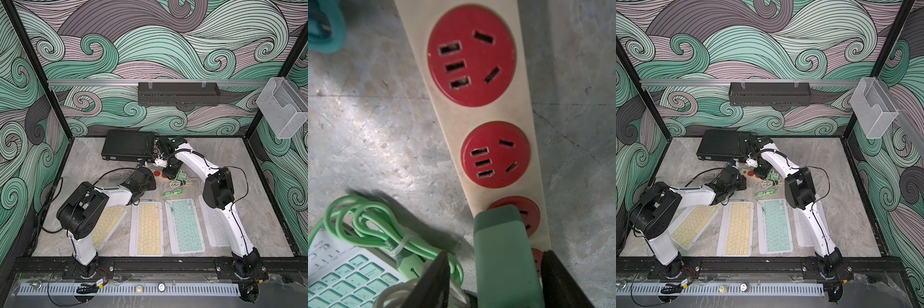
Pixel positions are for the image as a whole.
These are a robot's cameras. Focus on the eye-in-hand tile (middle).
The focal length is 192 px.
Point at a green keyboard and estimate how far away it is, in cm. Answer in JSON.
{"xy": [337, 292], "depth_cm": 17.5}
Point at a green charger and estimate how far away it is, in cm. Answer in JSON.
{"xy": [506, 266], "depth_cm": 8.1}
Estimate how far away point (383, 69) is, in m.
0.105
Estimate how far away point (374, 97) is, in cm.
11.1
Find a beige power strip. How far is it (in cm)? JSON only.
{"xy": [487, 113], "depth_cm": 8.8}
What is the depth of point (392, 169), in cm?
13.2
